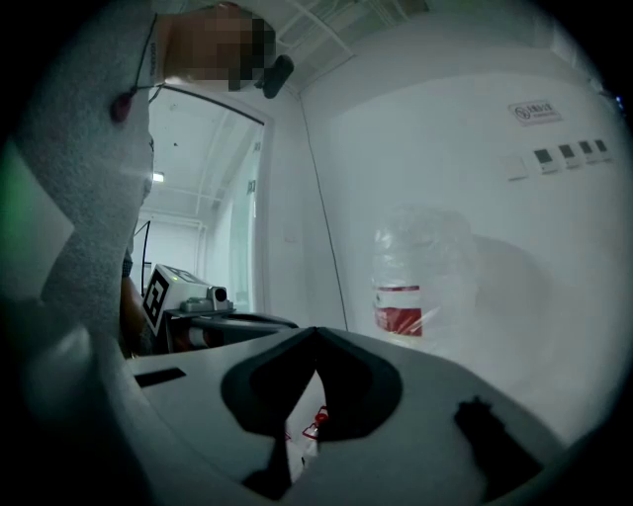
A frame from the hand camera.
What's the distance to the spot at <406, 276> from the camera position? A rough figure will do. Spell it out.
Twenty-six centimetres
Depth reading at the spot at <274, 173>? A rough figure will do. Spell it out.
Eighty-two centimetres
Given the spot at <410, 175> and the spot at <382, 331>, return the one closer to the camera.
The spot at <382, 331>
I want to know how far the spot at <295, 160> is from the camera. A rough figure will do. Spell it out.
Ninety-three centimetres
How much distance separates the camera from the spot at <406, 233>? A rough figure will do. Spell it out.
Twenty-seven centimetres
